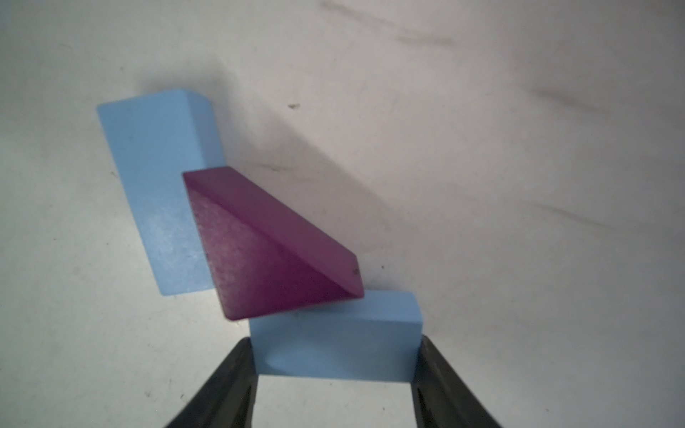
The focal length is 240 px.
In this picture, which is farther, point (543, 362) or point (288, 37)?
point (543, 362)

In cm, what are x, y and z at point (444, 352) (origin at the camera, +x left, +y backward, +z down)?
(-4.9, -10.7, 5.8)

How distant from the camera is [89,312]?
100 mm

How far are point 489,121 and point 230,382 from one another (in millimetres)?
119

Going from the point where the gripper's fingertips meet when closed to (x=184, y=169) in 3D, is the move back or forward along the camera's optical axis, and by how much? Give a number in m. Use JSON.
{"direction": "back", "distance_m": 0.022}

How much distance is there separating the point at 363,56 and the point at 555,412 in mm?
172

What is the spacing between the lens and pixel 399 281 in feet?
0.325

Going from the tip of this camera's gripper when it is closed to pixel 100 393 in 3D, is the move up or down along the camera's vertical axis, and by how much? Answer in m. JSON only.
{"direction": "down", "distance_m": 0.026}

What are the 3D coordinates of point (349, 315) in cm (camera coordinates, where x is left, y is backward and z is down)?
(-0.5, -8.3, 3.3)

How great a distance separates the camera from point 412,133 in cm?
8.7

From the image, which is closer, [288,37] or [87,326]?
[288,37]

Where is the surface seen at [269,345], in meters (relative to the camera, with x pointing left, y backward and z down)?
(0.024, -0.086, 0.044)

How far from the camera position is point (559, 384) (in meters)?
0.111

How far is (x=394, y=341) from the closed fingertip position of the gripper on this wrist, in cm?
2.4

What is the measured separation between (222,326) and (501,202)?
0.124 metres

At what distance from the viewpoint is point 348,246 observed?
0.096 m

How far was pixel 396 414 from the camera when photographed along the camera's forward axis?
0.372ft

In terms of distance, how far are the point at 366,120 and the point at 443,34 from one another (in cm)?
3.6

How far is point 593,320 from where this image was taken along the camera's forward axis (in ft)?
0.343

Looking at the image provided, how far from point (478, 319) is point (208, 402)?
0.341 feet

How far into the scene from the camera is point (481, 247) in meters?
0.097

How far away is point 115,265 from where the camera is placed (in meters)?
0.096

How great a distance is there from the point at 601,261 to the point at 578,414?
7.4 centimetres

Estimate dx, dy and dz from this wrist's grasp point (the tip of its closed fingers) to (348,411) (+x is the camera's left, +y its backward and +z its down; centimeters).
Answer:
(-0.6, -1.8, 3.6)

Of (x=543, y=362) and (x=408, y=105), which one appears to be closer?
(x=408, y=105)
